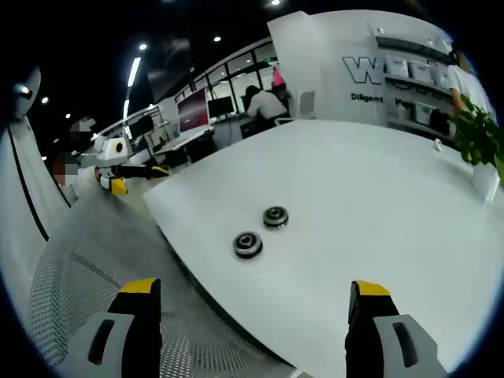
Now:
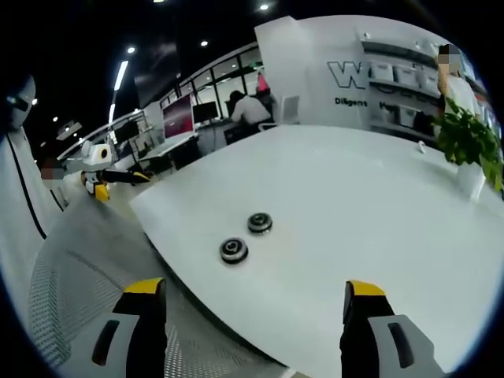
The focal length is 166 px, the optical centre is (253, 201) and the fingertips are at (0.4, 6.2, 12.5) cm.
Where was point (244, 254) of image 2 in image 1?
[258, 249]
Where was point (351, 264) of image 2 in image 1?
[363, 261]
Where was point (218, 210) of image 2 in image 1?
[233, 204]
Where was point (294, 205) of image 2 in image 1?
[310, 199]
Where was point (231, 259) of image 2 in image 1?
[244, 253]
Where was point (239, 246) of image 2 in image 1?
[254, 240]
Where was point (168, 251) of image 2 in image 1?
[180, 245]
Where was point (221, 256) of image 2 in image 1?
[235, 250]
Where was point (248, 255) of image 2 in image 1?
[262, 250]
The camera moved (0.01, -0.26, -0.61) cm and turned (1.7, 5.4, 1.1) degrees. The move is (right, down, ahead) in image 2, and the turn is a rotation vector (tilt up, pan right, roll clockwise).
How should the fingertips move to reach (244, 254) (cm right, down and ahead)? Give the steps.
Match in image 1: (258, 249)
Lens distortion: small
With the camera's turn undone = (258, 249) rotated by (-1.7, -5.4, -1.1) degrees = (243, 255)
Disparity in x = 243 - 244 = -1 px, too small to triangulate
Depth by eye ~ 23.5 cm
Right of the camera ~ -1.4 cm
Down from the camera ~ 7.9 cm
Offset = (right, down, depth) - fingertips = (-1.4, 7.9, 23.5) - (0.4, 6.2, 12.5) = (-1.8, 1.7, 11.0) cm
Would the fingertips close on that exact spot? no
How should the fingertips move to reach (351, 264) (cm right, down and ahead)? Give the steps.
Match in image 1: (363, 261)
Lens distortion: too large to triangulate
Depth by eye ~ 19.3 cm
Right of the camera ~ 13.8 cm
Down from the camera ~ 8.9 cm
Offset = (right, down, depth) - fingertips = (13.8, 8.9, 19.3) - (0.4, 6.2, 12.5) = (13.4, 2.7, 6.8) cm
Would the fingertips close on that exact spot? no
